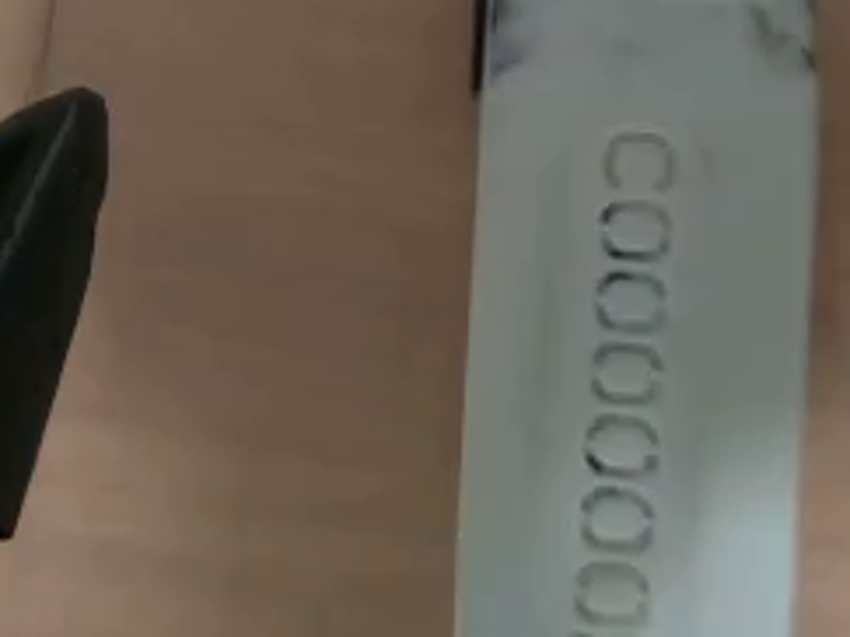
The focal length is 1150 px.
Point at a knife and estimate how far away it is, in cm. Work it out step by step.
Location: (662, 337)
Endpoints: (479, 138), (815, 154)
Size in the image = sqrt((815 - 479)^2 + (154 - 138)^2) = 336 px
Actual size ≈ 4.7 cm
Depth = focal length * actual size / size in the image = 1150 * 4.7 / 336 = 16.1 cm
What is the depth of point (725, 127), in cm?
15.9
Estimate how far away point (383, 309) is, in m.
0.17
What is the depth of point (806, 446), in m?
0.17
